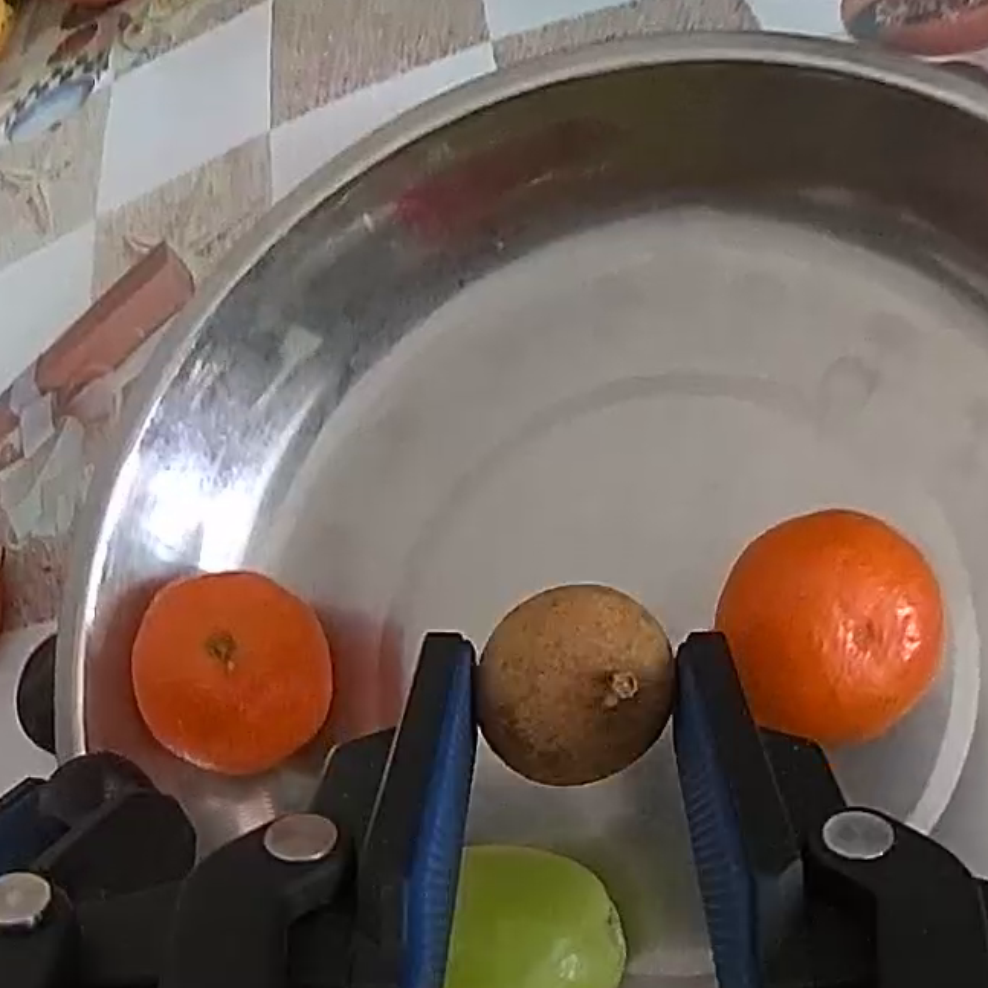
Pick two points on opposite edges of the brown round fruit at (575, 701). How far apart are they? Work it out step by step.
Actual size ≈ 2.7 cm
Edge pixels: (575, 585), (575, 784)
Apparent size = 784 − 585 = 199 px
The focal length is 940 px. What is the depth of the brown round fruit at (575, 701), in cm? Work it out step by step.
Depth = focal length × actual size ÷ apparent size = 940 × 2.7 ÷ 199 = 12.8 cm
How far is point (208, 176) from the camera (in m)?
0.248
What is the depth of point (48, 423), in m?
0.237
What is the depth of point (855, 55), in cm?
16.2
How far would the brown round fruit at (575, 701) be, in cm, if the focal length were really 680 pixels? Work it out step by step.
Depth = focal length × actual size ÷ apparent size = 680 × 2.7 ÷ 199 = 9.2 cm
